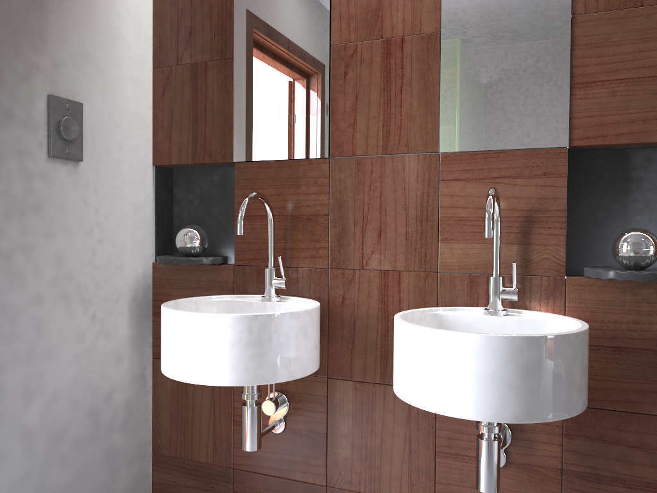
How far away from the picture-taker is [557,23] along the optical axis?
4.57ft

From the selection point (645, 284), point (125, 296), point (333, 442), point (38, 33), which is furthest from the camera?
point (125, 296)

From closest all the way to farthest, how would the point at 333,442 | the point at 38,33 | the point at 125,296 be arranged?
the point at 38,33
the point at 333,442
the point at 125,296

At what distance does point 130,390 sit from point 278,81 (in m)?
1.06

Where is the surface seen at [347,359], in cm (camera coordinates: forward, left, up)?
(162, -5, -32)

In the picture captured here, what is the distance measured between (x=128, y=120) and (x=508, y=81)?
1.12m

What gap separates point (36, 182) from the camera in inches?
57.6

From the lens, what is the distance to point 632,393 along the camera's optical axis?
4.43 ft

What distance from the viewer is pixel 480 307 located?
4.83 feet

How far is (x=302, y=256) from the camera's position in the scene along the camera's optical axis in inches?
65.8

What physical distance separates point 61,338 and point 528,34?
4.77ft

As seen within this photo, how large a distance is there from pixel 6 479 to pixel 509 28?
5.50ft

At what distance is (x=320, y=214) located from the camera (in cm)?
165

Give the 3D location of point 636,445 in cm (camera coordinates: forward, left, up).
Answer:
(135, -73, -47)

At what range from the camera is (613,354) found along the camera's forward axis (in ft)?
4.48

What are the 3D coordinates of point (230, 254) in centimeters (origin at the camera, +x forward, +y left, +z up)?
(190, 33, -3)

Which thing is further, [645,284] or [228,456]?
[228,456]

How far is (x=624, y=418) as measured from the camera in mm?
1359

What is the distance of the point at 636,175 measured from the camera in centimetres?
144

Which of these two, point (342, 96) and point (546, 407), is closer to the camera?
point (546, 407)

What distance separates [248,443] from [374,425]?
0.35m

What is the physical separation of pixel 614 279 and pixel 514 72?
0.57 m

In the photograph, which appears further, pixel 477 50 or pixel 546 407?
pixel 477 50
